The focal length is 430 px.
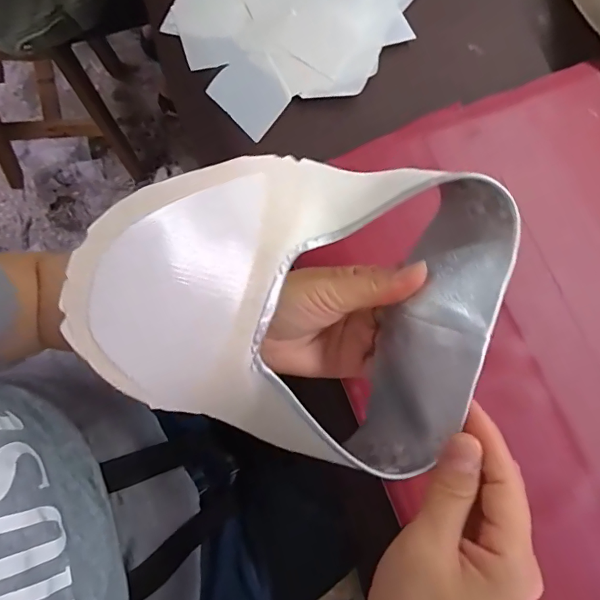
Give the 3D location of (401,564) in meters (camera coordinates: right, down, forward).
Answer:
(0.046, 0.121, 0.198)

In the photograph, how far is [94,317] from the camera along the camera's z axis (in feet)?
0.59

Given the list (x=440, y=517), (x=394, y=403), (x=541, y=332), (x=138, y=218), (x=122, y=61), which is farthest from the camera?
(x=122, y=61)

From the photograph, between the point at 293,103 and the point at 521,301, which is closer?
the point at 521,301

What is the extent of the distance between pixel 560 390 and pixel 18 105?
1.46 m

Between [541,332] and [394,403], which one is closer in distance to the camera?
[394,403]

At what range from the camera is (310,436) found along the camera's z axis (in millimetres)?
271

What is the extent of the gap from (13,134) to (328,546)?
104.3cm

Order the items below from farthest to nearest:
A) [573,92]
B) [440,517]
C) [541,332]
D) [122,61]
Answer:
[122,61] → [573,92] → [541,332] → [440,517]

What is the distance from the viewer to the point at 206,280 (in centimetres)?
19.5

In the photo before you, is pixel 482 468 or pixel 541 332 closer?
pixel 482 468

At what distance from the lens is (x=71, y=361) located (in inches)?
16.81

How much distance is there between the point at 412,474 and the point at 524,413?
12.4 cm

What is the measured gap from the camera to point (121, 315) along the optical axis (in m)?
0.19

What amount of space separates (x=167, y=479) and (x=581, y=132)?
1.425 ft

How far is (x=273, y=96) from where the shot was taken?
36.5 centimetres

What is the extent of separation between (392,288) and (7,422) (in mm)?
243

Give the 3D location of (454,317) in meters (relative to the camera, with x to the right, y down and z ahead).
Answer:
(0.072, 0.008, 0.203)

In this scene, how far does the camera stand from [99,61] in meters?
1.23

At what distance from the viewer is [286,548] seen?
16.47 inches

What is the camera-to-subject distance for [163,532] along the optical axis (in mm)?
355

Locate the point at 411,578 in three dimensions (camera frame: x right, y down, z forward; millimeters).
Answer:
(49, 123, 192)

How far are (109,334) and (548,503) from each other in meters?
0.29
